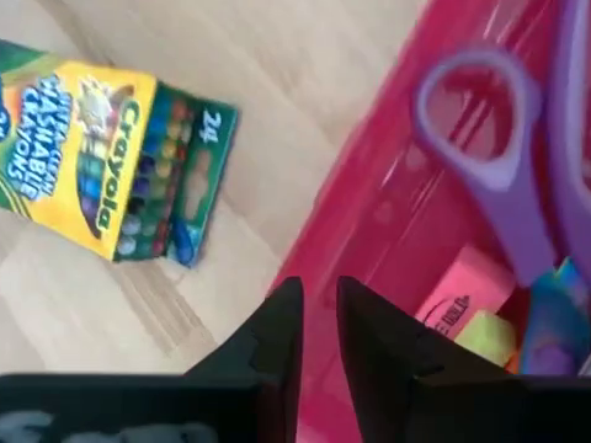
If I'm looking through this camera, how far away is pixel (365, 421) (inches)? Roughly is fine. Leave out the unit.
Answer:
3
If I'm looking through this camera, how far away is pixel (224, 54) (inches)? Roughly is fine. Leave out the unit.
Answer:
6
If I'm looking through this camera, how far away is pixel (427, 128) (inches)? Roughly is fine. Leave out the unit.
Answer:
5
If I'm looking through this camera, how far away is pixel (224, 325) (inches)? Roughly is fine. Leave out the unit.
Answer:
7
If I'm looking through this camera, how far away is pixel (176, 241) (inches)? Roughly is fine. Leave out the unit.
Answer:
7
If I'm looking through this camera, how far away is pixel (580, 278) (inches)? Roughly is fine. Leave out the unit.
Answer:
4
